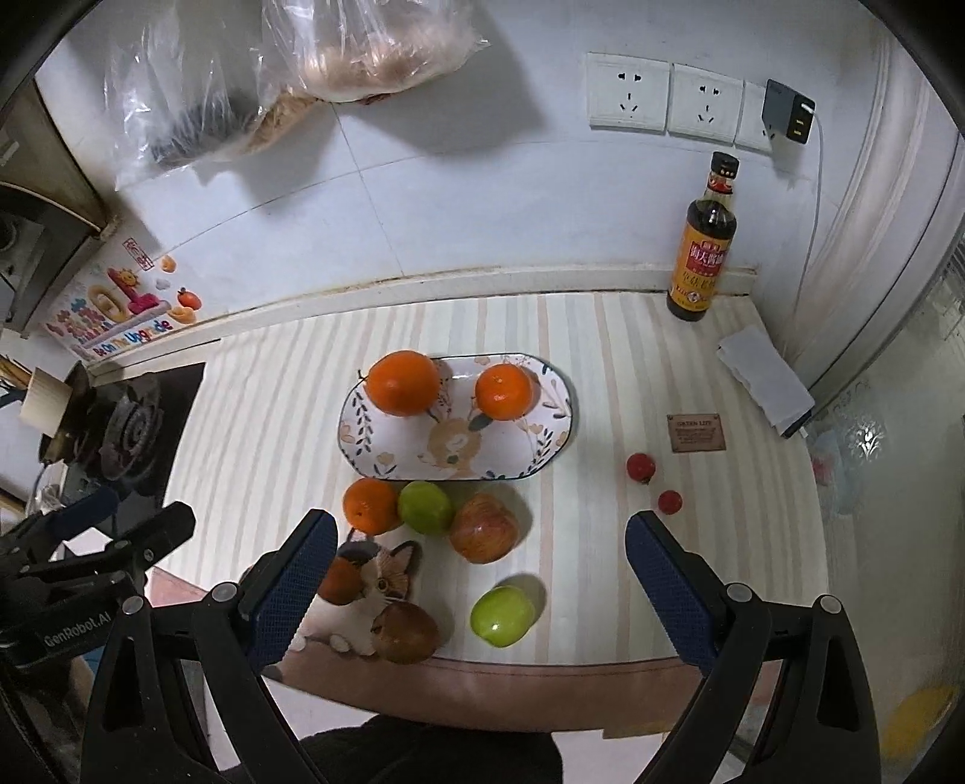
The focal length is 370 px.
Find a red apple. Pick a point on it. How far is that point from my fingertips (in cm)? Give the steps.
Where the fingertips would meet: at (482, 513), depth ≈ 12.9 cm
Red apple: at (485, 527), depth ≈ 31.9 cm
Forward = object depth - fingertip depth = 31.9 - 12.9 = 19.0 cm
Right of the fingertips ≈ 0.4 cm
Down from the fingertips ≈ 6.7 cm
Distance = √(forward² + right² + down²) = √(19.0² + 0.4² + 6.7²) = 20.2 cm
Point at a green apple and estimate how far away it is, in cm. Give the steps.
Position in the image: (423, 507)
Opposite edges: (398, 508), (453, 508)
Apparent size = 453 - 398 = 55 px
Real size ≈ 5.4 cm
Distance from the camera = focal length · real size / apparent size = 370 · 5.4 / 55 = 36.3 cm
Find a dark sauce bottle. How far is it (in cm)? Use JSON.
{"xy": [704, 242], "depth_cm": 33.9}
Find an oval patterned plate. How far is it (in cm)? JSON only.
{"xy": [482, 451], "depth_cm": 40.8}
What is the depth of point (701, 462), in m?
0.364
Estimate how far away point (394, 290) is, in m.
0.524
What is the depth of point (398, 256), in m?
0.478
